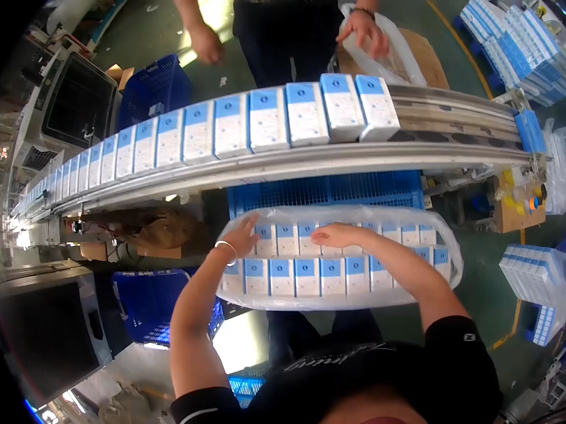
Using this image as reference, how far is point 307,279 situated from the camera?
54.1 centimetres

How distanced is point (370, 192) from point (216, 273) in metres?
0.635

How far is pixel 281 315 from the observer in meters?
0.750

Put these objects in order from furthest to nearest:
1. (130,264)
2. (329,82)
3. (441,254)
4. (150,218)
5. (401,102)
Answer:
(130,264), (150,218), (441,254), (401,102), (329,82)

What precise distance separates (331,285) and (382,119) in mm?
414

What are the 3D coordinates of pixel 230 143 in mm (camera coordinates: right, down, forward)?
(-95, -120, 366)

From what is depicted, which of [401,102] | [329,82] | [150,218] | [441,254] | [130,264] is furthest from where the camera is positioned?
[130,264]

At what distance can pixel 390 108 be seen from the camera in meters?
0.342

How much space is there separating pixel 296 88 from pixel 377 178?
0.563m

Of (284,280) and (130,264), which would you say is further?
(130,264)

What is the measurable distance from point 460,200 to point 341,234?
129.4 cm

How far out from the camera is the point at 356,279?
0.526 metres

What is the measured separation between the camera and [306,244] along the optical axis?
0.636 meters

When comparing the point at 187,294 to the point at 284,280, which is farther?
the point at 284,280

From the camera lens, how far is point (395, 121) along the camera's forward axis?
1.116 feet

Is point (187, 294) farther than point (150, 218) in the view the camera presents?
No

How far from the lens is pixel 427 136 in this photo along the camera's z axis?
41.9 centimetres

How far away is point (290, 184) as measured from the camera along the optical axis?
2.701 ft

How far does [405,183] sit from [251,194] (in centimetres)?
61.9

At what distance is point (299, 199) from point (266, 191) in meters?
0.129

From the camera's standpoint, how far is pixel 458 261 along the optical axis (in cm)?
45.3

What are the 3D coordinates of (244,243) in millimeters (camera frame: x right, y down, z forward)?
(-98, 78, 538)

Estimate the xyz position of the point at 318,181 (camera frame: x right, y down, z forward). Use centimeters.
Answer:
(13.4, -11.5, 81.6)
